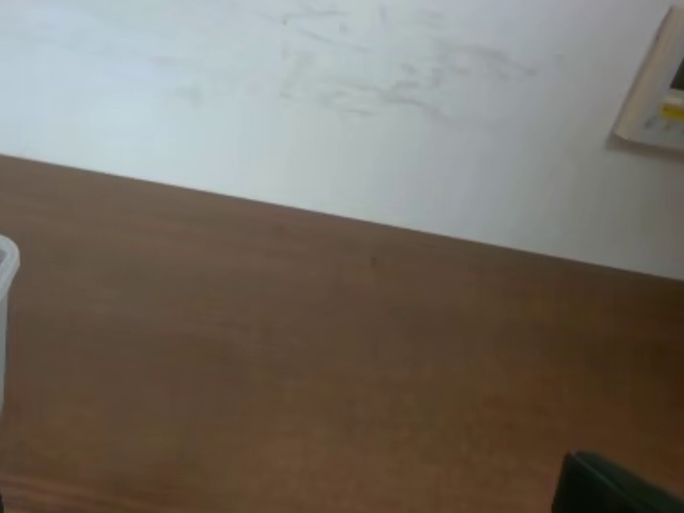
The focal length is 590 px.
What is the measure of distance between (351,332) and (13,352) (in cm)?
23.7

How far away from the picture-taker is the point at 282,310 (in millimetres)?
456

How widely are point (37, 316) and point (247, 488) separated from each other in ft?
0.624

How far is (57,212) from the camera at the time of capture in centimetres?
50.1

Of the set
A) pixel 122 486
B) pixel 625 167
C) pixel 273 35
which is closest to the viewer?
pixel 122 486

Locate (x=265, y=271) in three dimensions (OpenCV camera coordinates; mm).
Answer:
(-67, 13, 504)

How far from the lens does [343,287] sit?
0.512m

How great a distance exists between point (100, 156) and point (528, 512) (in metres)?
0.502

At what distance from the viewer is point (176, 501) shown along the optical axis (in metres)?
0.282

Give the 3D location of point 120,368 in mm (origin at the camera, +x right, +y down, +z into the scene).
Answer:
(-138, 70, 352)

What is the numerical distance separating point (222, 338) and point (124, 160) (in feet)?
0.939

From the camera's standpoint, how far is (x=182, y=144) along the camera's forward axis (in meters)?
0.595

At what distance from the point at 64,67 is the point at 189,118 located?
0.426 feet

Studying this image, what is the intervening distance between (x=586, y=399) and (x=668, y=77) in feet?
1.095

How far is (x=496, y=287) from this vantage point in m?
0.584

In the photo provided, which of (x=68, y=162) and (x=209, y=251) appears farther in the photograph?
(x=68, y=162)

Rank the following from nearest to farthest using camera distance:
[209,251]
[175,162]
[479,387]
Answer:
[479,387]
[209,251]
[175,162]

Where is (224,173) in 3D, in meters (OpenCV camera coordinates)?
(-0.125, -0.088, 0.613)

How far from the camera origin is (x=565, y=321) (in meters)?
0.557

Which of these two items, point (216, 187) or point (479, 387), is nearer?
point (479, 387)

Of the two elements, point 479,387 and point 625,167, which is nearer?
point 479,387

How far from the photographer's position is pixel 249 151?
1.983 ft

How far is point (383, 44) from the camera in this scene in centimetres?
56.9
